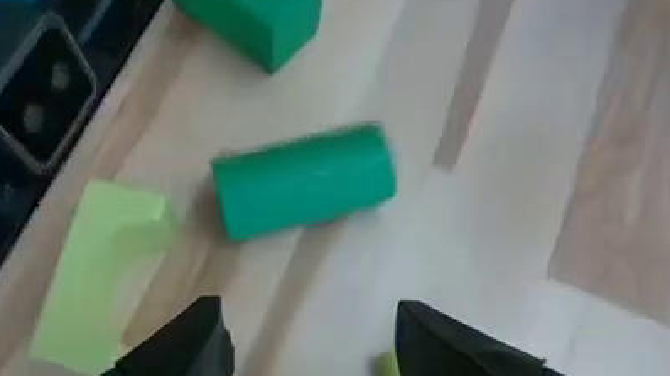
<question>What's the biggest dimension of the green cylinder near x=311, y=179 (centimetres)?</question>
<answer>6.0 cm</answer>
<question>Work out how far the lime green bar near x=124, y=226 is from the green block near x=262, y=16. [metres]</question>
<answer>0.093 m</answer>
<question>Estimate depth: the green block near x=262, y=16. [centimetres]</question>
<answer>20.2 cm</answer>
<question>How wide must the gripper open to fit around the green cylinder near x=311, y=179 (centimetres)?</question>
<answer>2.9 cm</answer>
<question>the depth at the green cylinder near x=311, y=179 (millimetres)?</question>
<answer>184 mm</answer>
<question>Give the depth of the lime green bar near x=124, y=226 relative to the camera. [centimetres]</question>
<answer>17.7 cm</answer>
